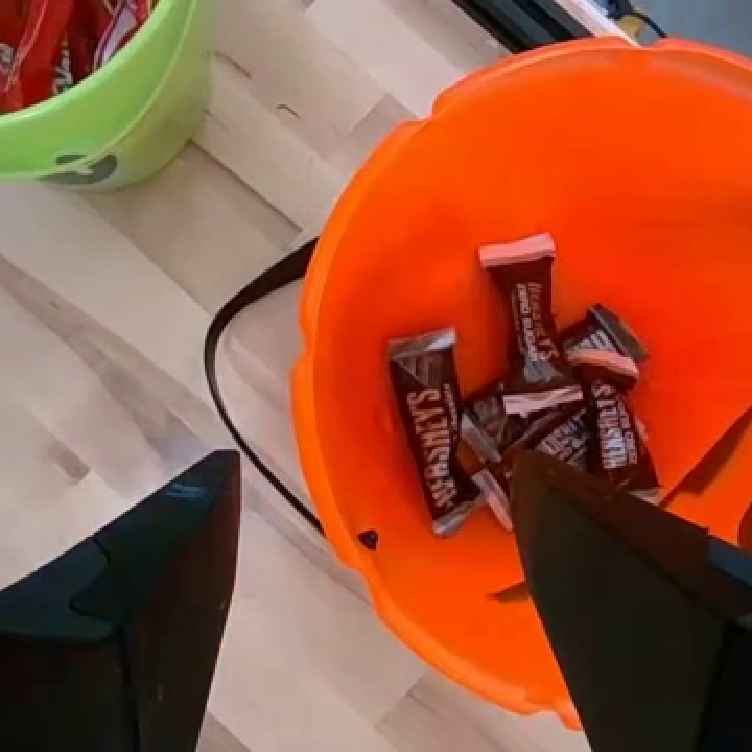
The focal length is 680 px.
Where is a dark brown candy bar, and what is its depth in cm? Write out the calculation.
Location: (423, 366)
Edges: (419, 337), (448, 533)
Size in pixels = √((448 − 419)² + (533 − 337)²) = 198 px
Real size ≈ 8.4 cm
Distance from the camera = focal length × real size ÷ size in pixels = 680 × 8.4 ÷ 198 = 28.8 cm
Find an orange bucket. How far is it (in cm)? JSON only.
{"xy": [650, 153], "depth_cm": 21.8}
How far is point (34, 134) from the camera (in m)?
0.21
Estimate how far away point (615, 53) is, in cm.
17.8
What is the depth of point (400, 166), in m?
0.18
